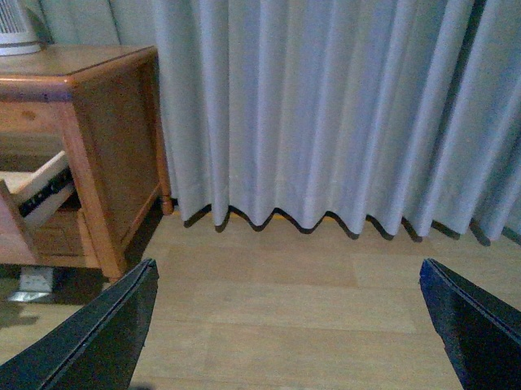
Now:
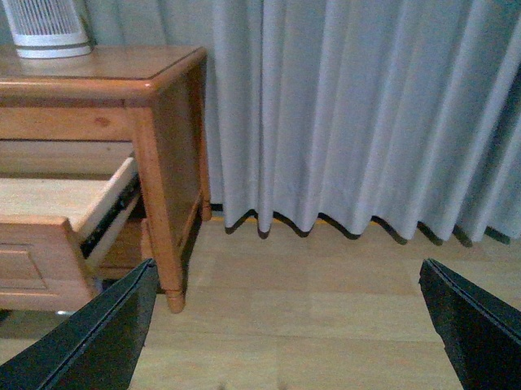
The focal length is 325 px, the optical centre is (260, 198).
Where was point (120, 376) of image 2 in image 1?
on the gripper
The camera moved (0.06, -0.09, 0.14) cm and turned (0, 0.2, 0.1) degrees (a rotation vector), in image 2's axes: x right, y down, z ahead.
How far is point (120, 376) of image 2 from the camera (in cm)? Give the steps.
Same point in image 1: it moves with the camera, so can't triangulate
Depth by eye ~ 8.0 cm
